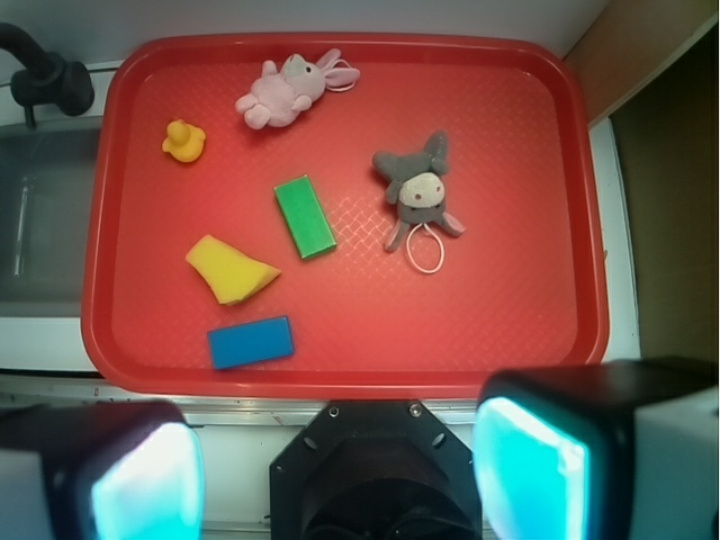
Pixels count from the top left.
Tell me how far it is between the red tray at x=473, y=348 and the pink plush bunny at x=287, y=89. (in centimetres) The Euclidean distance from the red tray at x=473, y=348 to the pink plush bunny at x=287, y=89 measures 24.4 cm.
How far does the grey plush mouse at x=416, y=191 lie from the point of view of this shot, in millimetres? The grey plush mouse at x=416, y=191 sits 262 mm from the camera.
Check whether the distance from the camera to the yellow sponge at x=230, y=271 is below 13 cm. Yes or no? No
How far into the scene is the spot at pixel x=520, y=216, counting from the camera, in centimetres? The camera is separated from the spot at pixel x=520, y=216 by 29.6 cm.
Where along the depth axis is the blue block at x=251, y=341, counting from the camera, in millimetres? The range from the camera to the blue block at x=251, y=341 is 271 mm.
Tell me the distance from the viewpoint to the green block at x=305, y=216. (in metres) The green block at x=305, y=216 sits 0.281 m from the camera.
